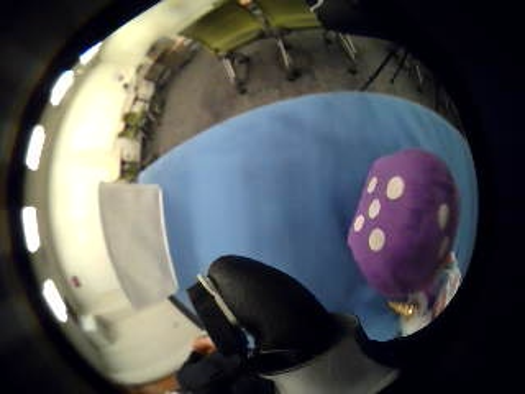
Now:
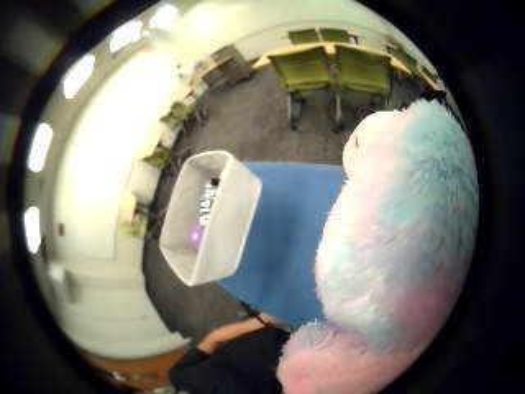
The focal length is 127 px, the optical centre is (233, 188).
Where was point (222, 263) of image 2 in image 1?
[153, 286]
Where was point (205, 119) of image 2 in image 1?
[160, 116]
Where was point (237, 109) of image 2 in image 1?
[185, 94]
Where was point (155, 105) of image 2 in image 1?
[109, 124]
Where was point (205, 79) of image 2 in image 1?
[149, 78]
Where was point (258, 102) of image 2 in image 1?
[203, 79]
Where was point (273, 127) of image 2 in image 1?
[222, 99]
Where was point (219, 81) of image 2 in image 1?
[164, 74]
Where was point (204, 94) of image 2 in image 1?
[154, 92]
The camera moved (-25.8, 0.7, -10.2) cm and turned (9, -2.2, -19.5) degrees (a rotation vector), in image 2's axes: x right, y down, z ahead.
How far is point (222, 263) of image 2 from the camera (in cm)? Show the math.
In image 1: (153, 286)
Lens distortion: too large to triangulate
Depth: about 32.0 cm
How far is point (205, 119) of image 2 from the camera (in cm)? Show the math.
In image 1: (160, 116)
Lens distortion: too large to triangulate
Depth: about 241.7 cm
